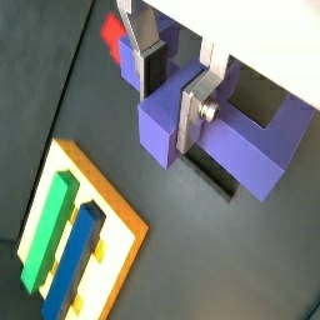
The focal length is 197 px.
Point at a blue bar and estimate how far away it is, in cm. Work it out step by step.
Position in the image: (74, 262)
Edge pixels: (62, 258), (85, 266)
Apparent span = √((85 - 62)² + (266 - 258)²) = 24 px
Real span ≈ 4.3 cm
Depth = focal length × real span / apparent span = 197 × 4.3 / 24 = 35.3 cm
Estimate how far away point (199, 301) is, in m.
0.33
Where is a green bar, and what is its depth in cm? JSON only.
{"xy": [51, 227], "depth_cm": 36.1}
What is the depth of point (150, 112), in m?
0.15
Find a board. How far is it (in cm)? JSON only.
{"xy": [119, 245], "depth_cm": 33.1}
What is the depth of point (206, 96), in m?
0.12
